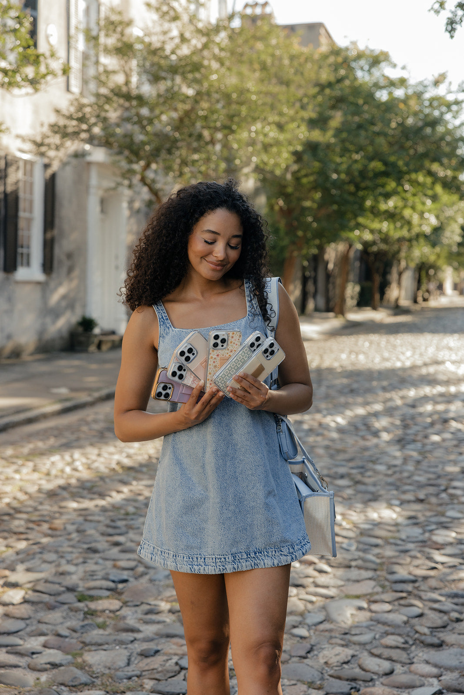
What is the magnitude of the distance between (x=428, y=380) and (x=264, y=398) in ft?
36.6

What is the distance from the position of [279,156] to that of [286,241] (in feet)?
21.9

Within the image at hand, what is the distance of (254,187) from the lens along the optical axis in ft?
84.6

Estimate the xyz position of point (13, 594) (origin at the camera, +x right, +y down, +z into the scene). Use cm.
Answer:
(-116, 132, 398)

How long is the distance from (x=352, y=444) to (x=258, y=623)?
5.88 m

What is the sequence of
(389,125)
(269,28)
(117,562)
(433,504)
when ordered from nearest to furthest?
(117,562) < (433,504) < (269,28) < (389,125)

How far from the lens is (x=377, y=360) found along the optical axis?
15.4 m

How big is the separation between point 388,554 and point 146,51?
11485 millimetres

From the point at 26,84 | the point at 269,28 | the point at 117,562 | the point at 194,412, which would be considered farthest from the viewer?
the point at 269,28

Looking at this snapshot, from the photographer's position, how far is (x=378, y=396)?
1082cm

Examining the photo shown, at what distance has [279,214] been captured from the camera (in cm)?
2300

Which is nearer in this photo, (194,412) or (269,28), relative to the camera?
(194,412)

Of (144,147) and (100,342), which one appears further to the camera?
(100,342)

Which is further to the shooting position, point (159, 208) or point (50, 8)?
point (50, 8)

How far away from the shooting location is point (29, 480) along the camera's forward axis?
6.21 meters

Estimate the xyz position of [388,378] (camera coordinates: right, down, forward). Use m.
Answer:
(2.66, 0.54, 12.70)

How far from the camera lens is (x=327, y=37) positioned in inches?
1353

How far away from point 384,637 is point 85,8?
14821mm

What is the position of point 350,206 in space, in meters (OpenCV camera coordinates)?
(3.31, -3.93, 20.81)

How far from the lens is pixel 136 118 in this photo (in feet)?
44.8

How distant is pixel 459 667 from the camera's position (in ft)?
10.6

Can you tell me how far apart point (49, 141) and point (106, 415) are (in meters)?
6.84

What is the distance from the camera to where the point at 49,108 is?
14.1 metres
